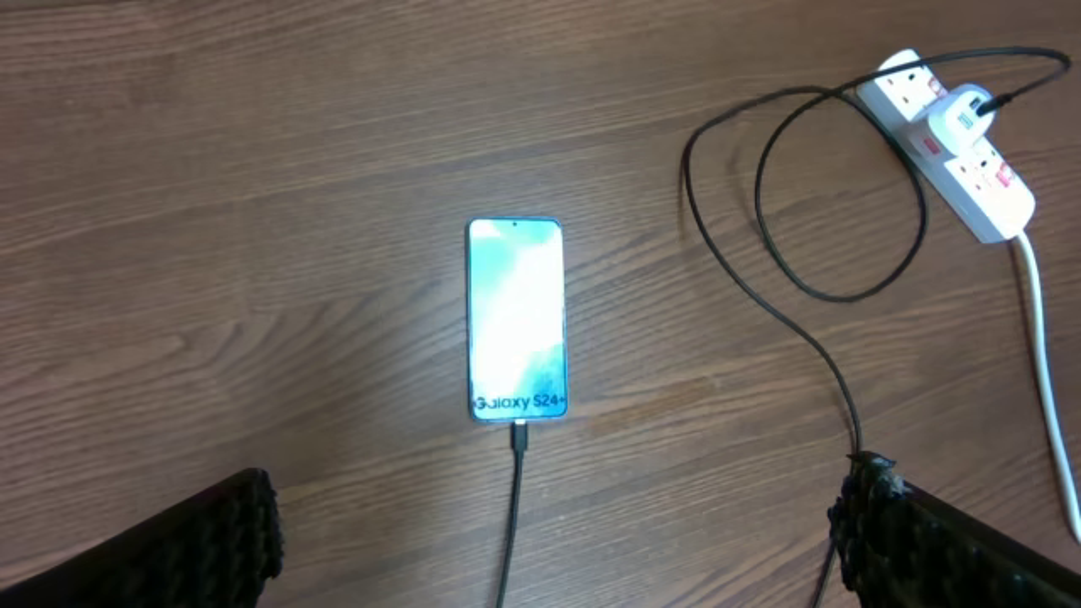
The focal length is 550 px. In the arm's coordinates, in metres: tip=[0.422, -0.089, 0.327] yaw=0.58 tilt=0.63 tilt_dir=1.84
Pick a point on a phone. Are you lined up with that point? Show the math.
Phone: at (519, 382)
Where the gripper would land, going straight down: (444, 407)
Gap right in the picture: about 0.055 m
Gap up in the picture: about 0.020 m
Picture right, in the arm's axes = (cos(yaw), sin(yaw)) = (cos(0.58), sin(0.58)) = (0.836, 0.548)
Picture up, in the arm's axes = (-sin(yaw), cos(yaw)) = (-0.548, 0.836)
Move = gap right * picture right + gap up * picture up = 0.055 * (0.836, 0.548) + 0.020 * (-0.548, 0.836) = (0.035, 0.047) m
Target = tip + move = (0.422, -0.089) + (0.035, 0.047) = (0.457, -0.042) m
Distance to move = sqrt(0.035^2 + 0.047^2) = 0.059 m
Lined up (within 0.02 m)? 0.059 >= 0.02, so no
